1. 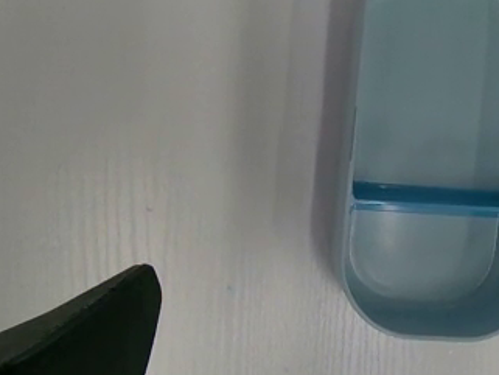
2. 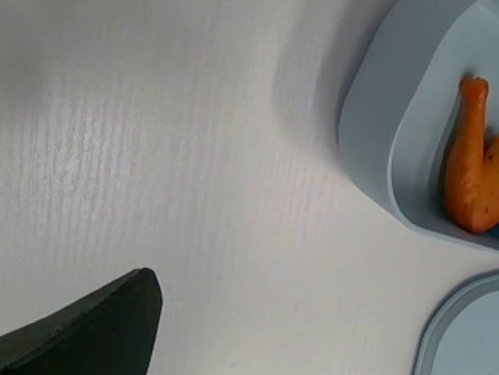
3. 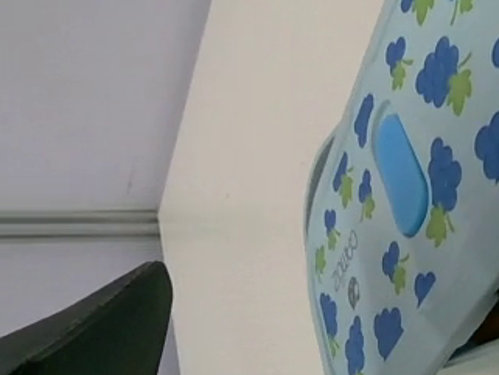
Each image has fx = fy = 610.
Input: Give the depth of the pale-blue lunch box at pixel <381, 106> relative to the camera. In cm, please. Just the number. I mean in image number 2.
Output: 22.0
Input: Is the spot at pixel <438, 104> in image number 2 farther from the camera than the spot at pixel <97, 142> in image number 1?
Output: No
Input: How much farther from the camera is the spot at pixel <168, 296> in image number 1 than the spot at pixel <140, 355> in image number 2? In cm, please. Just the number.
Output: 18.0
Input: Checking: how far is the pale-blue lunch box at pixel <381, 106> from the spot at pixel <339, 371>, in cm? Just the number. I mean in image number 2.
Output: 15.9
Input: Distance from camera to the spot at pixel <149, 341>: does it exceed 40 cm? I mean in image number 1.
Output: No
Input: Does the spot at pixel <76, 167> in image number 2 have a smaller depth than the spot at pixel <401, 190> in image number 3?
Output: No
